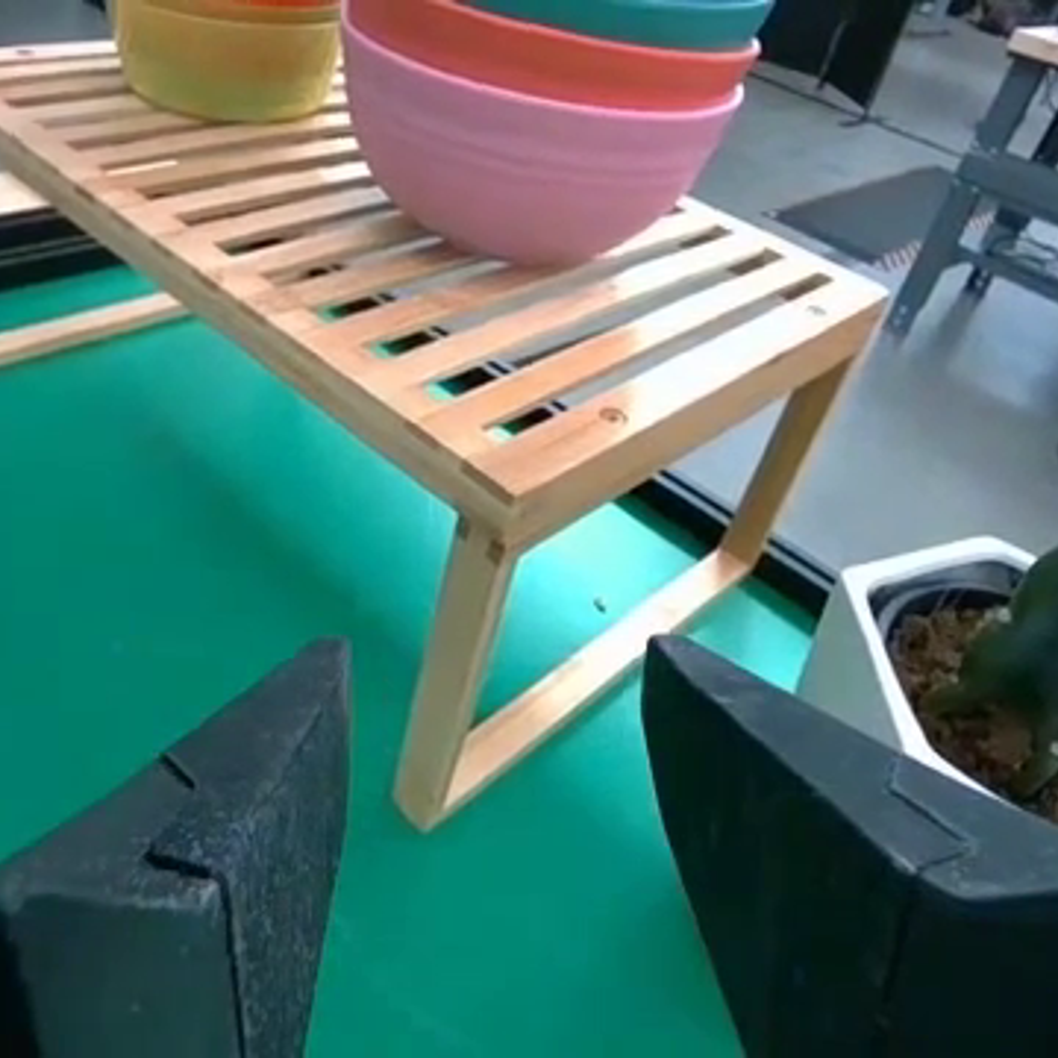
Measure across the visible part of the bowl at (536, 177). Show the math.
Physical size ≈ 12.8 cm
Edge pixels: (354, 129), (688, 184)
Size in the image = √((688 - 354)² + (184 - 129)²) = 338 px
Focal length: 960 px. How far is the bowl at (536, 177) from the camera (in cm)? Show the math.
Distance from the camera = focal length · physical size / size in the image = 960 · 12.8 / 338 = 36.4 cm
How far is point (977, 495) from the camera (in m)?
1.980
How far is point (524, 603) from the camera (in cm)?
49.2
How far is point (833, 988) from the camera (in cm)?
7.0
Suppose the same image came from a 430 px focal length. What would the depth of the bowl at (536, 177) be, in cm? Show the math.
Distance from the camera = focal length · physical size / size in the image = 430 · 12.8 / 338 = 16.3 cm
